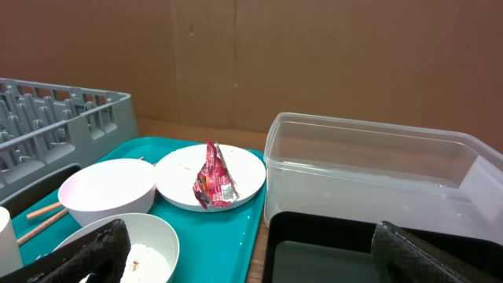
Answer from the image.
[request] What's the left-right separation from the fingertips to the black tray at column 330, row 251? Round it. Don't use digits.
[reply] Four inches to the right.
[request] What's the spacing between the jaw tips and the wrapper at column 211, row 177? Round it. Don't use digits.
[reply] Twelve inches.
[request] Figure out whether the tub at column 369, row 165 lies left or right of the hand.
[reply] Right.
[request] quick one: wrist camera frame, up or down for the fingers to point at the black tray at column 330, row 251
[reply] Down.
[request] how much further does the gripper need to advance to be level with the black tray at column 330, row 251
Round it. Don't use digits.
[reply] Six inches.
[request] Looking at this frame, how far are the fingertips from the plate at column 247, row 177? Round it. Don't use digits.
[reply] Thirteen inches.
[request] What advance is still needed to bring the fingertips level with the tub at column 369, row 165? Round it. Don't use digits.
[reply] Thirteen inches.
